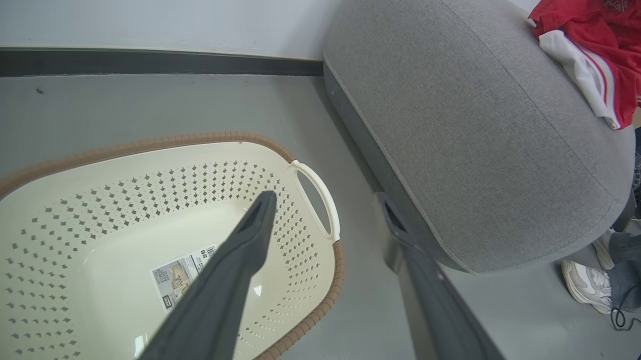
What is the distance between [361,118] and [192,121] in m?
0.33

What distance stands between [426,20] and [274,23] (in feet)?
1.01

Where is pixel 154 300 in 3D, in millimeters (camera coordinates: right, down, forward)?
(-222, 140, 306)

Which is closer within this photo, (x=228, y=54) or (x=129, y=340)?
(x=129, y=340)

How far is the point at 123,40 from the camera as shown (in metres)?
0.39

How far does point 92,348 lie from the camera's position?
0.832 ft

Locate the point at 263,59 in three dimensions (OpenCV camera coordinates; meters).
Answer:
(-0.142, -0.309, 0.551)

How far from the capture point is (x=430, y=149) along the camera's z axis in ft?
1.26

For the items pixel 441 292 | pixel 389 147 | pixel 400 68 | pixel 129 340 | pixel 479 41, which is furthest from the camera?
pixel 389 147

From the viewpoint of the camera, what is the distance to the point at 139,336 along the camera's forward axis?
28.4cm

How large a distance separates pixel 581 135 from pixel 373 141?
0.29 meters

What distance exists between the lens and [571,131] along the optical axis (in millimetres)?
287

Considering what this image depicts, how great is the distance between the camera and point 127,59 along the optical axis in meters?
0.41

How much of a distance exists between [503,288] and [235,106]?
0.77 m

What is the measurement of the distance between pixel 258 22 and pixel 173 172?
0.37 metres

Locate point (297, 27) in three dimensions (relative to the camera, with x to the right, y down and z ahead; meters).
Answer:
(-0.060, -0.364, 0.521)

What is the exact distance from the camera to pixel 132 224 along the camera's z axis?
12.71 inches

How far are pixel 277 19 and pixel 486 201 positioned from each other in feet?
1.69

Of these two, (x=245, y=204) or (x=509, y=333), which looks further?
(x=509, y=333)

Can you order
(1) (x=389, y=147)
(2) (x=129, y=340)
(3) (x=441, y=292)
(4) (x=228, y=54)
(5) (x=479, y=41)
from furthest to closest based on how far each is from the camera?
(4) (x=228, y=54)
(1) (x=389, y=147)
(5) (x=479, y=41)
(2) (x=129, y=340)
(3) (x=441, y=292)

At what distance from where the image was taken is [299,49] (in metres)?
0.58

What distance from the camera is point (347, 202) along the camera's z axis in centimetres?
52.6

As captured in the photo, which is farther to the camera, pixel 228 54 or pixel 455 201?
pixel 228 54
